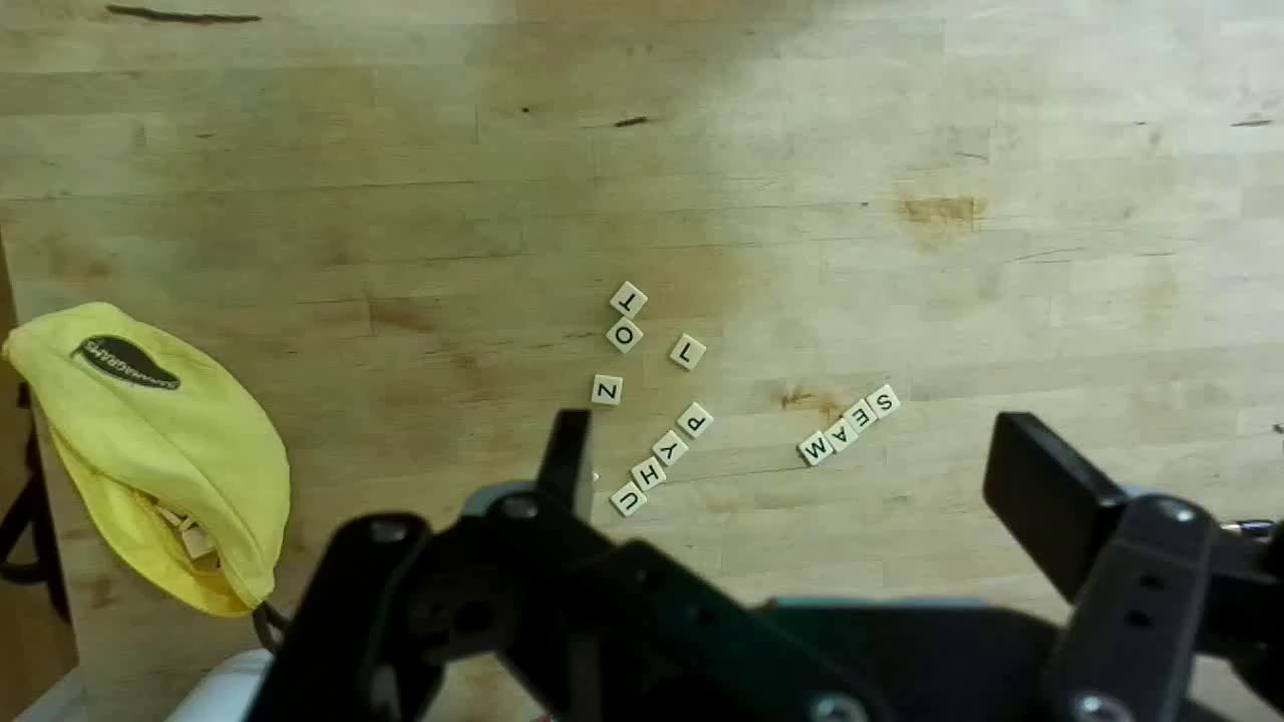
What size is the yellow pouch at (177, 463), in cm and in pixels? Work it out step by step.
Actual span: about 20.3 cm
Edges: (92, 303), (254, 607)
Apparent span = sqrt((254 - 92)^2 + (607 - 303)^2) = 344 px
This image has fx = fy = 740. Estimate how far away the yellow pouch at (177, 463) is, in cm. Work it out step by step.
Distance from the camera = focal length * actual span / apparent span = 740 * 20.3 / 344 = 43.7 cm
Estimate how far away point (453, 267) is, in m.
0.472
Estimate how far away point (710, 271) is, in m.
0.492
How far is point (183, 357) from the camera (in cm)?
45.0
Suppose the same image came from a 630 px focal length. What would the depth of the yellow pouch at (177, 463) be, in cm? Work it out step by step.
Distance from the camera = focal length * actual span / apparent span = 630 * 20.3 / 344 = 37.2 cm
